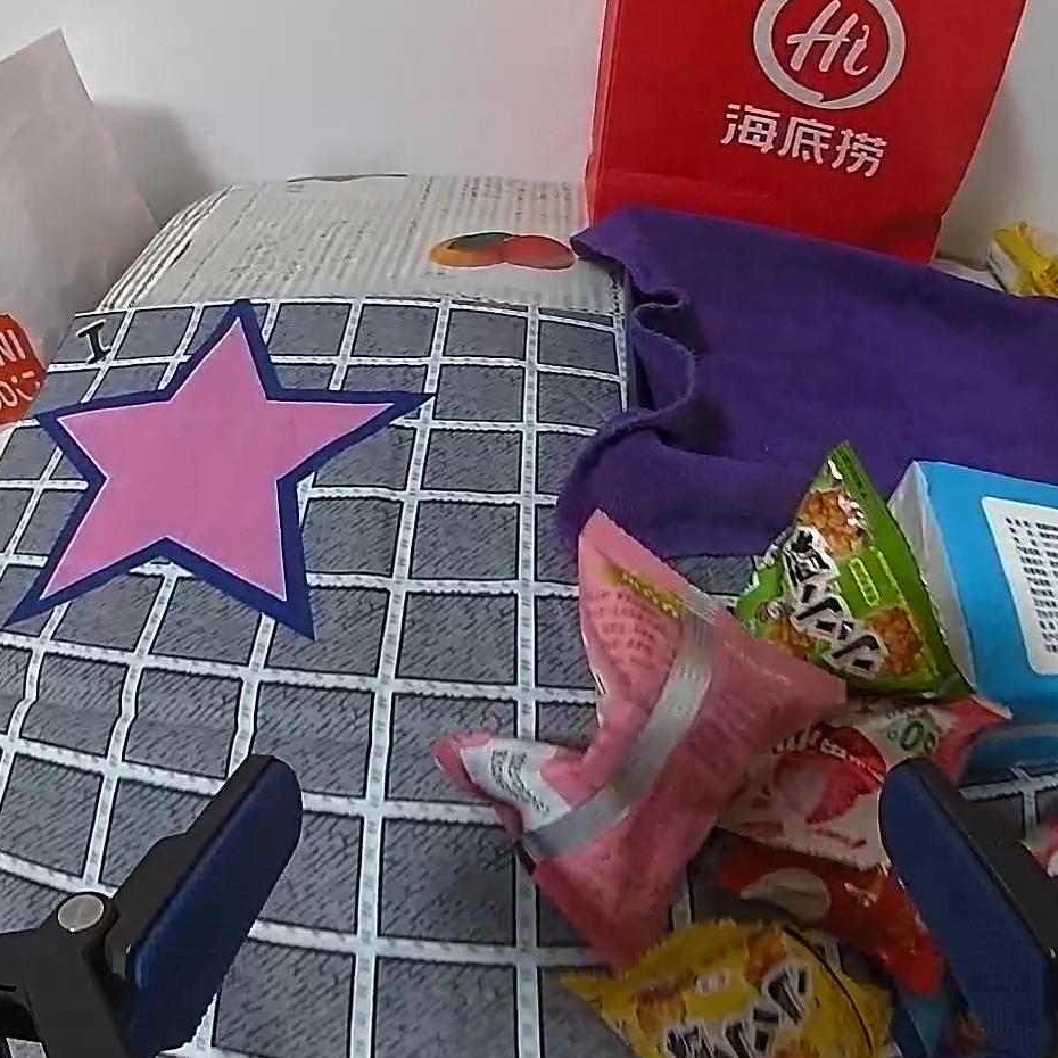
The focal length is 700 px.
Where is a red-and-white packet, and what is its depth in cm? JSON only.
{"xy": [606, 823], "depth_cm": 14.5}
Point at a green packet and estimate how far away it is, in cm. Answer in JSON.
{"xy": [841, 591], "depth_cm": 18.2}
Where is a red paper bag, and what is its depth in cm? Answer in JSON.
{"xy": [809, 16], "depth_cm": 26.8}
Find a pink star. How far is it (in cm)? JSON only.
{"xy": [196, 468], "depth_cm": 24.6}
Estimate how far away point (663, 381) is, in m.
0.254
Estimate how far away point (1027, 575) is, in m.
0.186
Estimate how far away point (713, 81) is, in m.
0.307
